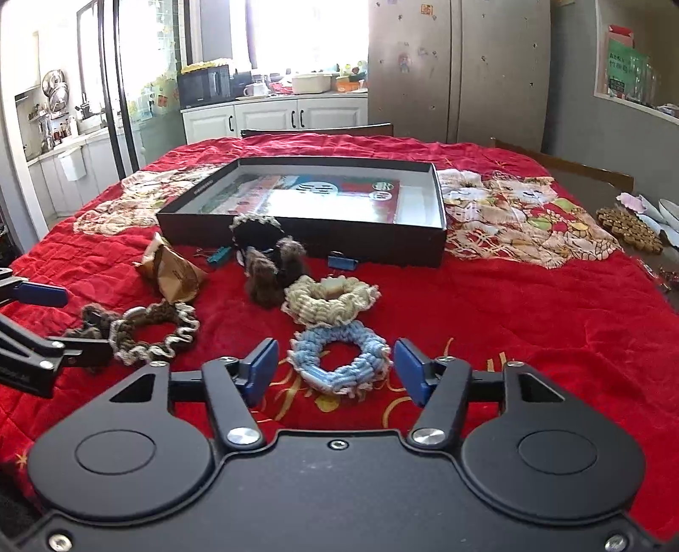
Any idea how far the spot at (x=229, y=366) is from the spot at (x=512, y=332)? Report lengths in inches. about 8.3 inches
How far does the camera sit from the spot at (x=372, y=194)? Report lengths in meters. about 0.414 meters
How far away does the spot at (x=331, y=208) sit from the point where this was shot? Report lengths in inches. about 15.1 inches
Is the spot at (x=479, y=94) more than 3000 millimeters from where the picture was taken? no
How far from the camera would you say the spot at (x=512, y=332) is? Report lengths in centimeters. about 21.3 centimeters
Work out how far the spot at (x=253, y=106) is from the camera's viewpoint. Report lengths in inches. about 70.9 inches
